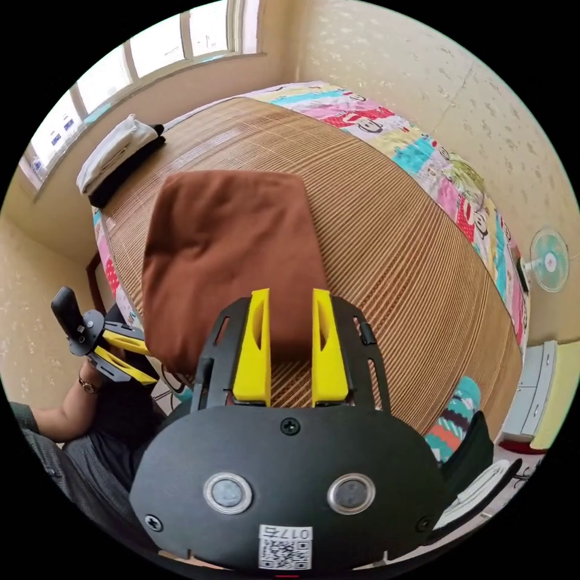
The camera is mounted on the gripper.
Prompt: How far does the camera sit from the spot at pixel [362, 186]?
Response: About 36.7 centimetres.

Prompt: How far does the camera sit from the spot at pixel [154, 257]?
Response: About 22.0 centimetres.

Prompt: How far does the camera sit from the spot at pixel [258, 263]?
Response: About 25.2 centimetres.

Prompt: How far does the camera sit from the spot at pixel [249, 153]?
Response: About 37.6 centimetres.

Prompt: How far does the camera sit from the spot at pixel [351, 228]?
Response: About 33.7 centimetres.

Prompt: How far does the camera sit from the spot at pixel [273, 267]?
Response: About 25.3 centimetres.

